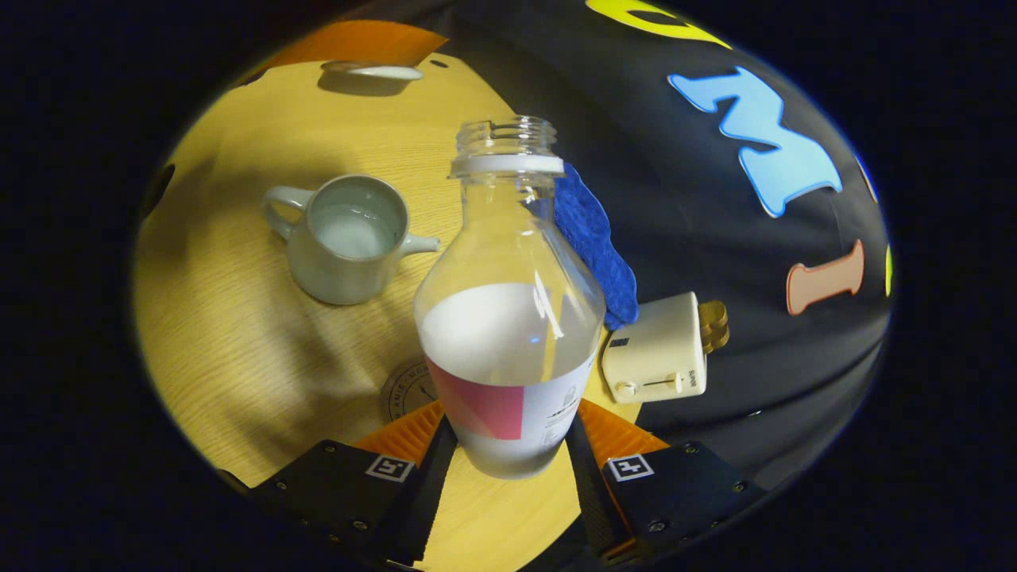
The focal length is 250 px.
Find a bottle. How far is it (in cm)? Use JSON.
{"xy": [510, 307], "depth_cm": 6.6}
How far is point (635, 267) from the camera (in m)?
0.45
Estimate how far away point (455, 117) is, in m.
0.31
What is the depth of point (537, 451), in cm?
9.7
